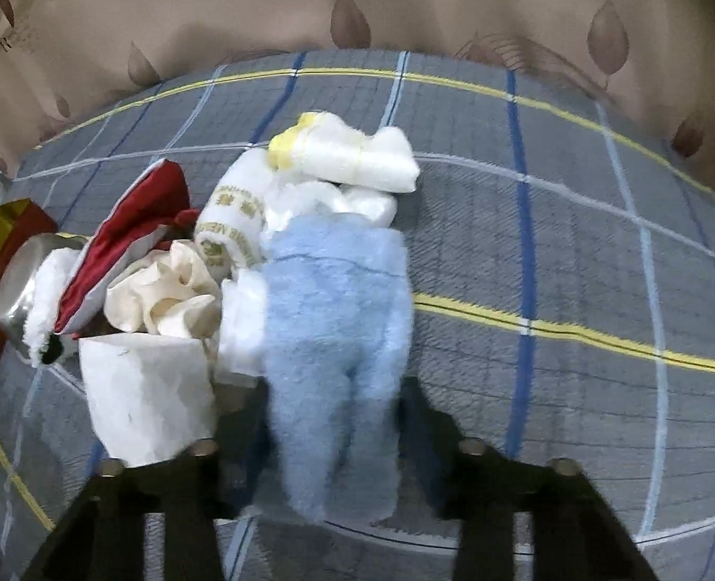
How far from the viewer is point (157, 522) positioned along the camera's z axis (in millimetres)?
104

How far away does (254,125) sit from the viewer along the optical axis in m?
0.247

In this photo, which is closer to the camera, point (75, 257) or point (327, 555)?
point (327, 555)

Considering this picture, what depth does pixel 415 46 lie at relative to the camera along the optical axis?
0.832 ft

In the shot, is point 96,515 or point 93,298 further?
point 93,298

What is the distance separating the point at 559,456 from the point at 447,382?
6.9cm

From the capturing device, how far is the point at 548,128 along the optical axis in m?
0.219

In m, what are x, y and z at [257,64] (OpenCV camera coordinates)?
(-0.104, -0.250, 0.282)

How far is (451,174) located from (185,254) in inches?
6.56

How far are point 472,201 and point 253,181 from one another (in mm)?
129

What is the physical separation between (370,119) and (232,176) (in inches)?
5.73

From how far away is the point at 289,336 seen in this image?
0.101 meters

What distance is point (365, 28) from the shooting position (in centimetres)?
24.7

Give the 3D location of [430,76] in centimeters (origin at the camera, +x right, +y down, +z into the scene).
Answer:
(6.9, -19.7, 24.7)

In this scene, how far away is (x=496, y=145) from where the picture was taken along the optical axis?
0.694 ft

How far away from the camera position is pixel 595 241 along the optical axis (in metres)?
0.170

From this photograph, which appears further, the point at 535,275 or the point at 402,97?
the point at 402,97

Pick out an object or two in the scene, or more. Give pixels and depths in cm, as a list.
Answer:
- fluffy light-blue cloth (340,345): 10.1 cm
- cream scrunchie (171,292): 11.5 cm
